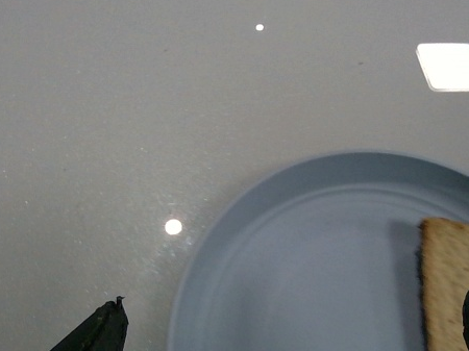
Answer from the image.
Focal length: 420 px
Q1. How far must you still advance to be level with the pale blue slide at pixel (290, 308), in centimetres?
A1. Can't see any pale blue slide.

